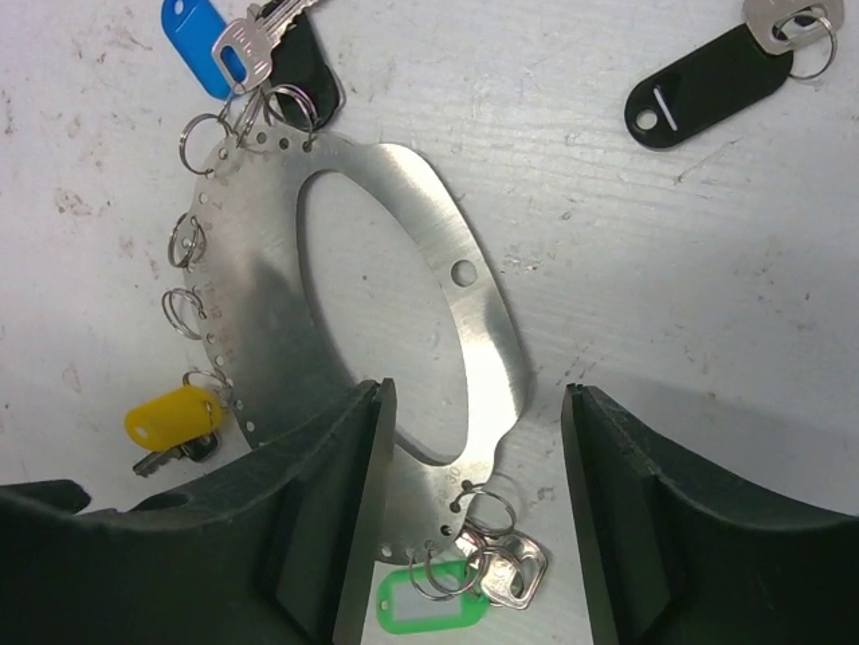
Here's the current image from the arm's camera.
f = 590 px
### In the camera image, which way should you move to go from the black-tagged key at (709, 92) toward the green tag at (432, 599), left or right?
left

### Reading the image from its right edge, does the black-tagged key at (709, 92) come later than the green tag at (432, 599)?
no

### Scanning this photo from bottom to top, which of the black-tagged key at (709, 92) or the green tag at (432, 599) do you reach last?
the black-tagged key

